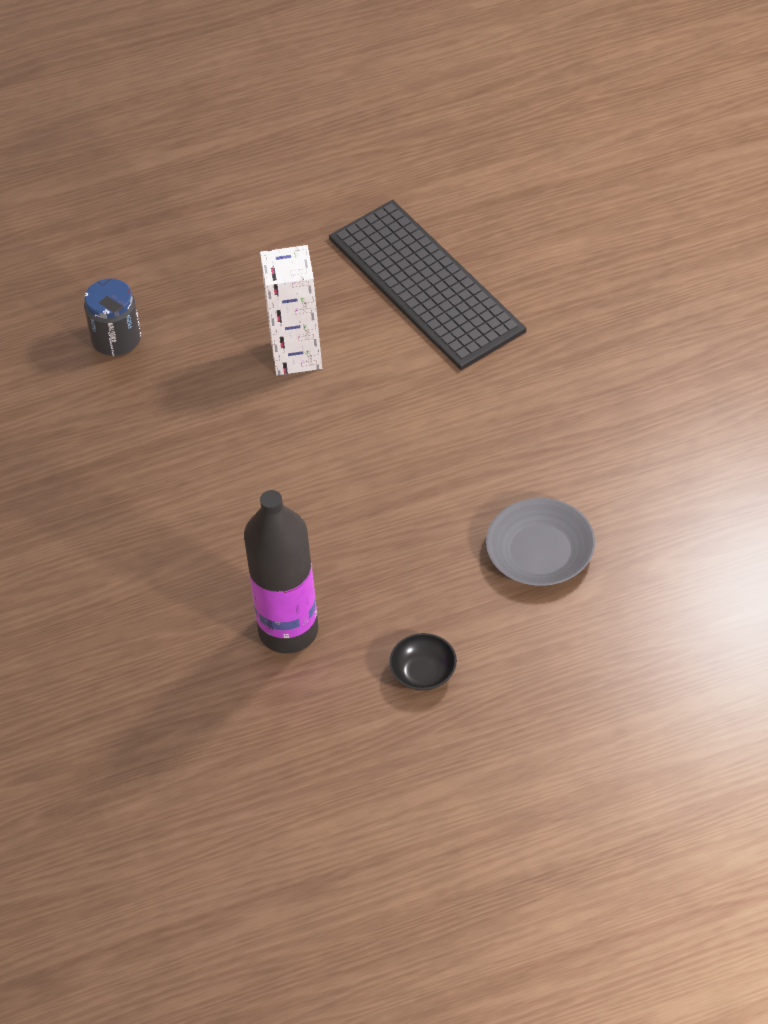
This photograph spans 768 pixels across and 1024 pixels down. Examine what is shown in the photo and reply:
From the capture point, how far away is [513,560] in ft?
11.965

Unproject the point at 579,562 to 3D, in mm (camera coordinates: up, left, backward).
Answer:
(-74, -286, -3625)

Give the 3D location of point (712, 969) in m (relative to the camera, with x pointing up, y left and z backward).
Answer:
(-0.599, -0.430, -3.242)

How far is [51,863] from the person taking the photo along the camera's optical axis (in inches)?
133.08

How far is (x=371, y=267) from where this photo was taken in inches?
157.20

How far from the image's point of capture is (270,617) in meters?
3.503

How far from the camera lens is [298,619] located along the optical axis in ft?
11.518

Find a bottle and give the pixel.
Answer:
(281, 576)

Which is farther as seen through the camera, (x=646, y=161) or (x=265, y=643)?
(x=646, y=161)

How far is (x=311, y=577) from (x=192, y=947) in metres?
0.544

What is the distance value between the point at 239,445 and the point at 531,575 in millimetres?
512

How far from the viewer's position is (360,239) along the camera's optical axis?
13.225 feet

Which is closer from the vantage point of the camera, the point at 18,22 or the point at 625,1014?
the point at 625,1014

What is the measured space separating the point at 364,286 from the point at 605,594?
2.335 ft

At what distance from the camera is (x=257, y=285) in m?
4.003

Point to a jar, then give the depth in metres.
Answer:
(112, 317), 3.851 metres

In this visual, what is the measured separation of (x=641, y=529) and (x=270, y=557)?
612 millimetres

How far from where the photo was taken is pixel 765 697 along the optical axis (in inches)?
137.39

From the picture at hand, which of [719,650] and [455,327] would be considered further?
[455,327]
